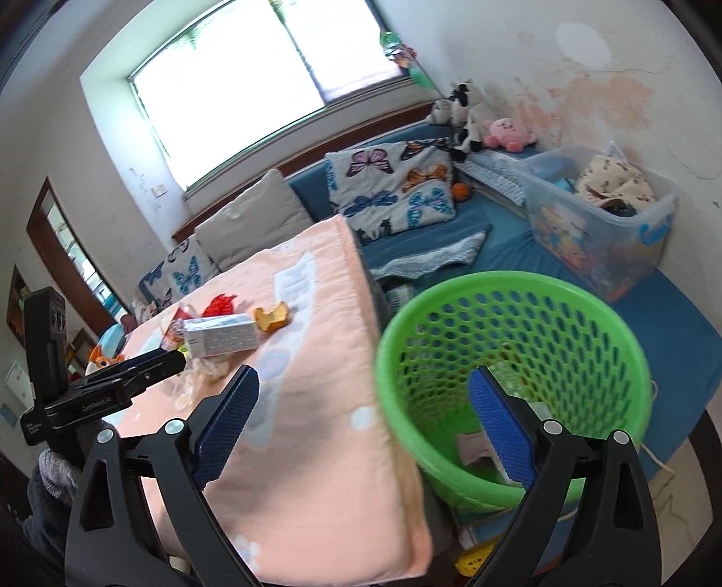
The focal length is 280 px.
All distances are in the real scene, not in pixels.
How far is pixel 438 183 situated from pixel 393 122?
0.625 metres

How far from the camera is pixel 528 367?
13.29 inches

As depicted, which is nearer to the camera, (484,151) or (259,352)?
(259,352)

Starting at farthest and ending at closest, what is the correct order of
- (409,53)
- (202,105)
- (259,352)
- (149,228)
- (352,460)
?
(202,105), (149,228), (409,53), (259,352), (352,460)

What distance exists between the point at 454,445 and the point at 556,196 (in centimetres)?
58.7

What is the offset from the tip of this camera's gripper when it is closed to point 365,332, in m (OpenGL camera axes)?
(0.001, -0.012, -0.197)

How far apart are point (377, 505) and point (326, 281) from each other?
34.6 centimetres

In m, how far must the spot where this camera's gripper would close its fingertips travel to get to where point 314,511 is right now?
0.164

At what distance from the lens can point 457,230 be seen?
3.193 feet

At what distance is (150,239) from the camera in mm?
1480

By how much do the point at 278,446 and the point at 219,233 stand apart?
1.319m

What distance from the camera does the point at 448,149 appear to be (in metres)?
1.149

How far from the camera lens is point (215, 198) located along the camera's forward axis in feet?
6.333

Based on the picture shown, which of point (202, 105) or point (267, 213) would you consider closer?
point (267, 213)

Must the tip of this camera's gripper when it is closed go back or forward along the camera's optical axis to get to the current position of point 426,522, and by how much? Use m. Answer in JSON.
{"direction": "forward", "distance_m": 0.033}

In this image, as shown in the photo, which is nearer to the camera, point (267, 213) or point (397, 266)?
point (397, 266)

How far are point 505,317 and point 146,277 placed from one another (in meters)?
1.948

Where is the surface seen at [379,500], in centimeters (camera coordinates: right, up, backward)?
(1.3, -16.3, -17.2)

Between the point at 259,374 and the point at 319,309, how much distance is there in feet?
0.420

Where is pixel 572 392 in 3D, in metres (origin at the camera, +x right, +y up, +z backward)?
(0.270, -0.130, -0.266)

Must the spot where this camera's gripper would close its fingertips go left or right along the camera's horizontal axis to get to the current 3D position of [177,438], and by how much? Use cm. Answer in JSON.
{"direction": "left", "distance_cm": 5.7}

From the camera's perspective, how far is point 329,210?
1354 millimetres

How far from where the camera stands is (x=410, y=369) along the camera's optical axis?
10.97 inches

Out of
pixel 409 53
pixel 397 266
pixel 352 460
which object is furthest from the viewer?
pixel 409 53

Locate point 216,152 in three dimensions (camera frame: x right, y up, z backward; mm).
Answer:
(-1193, 1127, -1829)

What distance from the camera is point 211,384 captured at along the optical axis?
0.362 metres

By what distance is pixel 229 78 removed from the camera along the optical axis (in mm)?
1504
